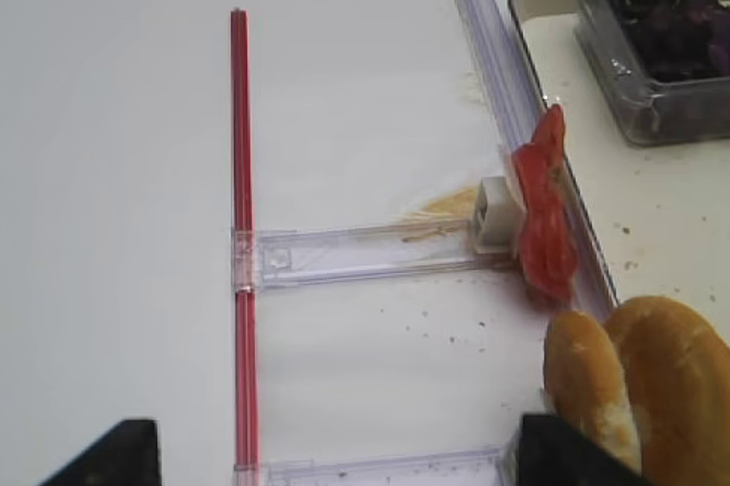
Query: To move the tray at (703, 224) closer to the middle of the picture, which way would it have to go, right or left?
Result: Left.
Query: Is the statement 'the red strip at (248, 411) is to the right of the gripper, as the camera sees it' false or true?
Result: False.
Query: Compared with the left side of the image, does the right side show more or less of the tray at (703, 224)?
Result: More.
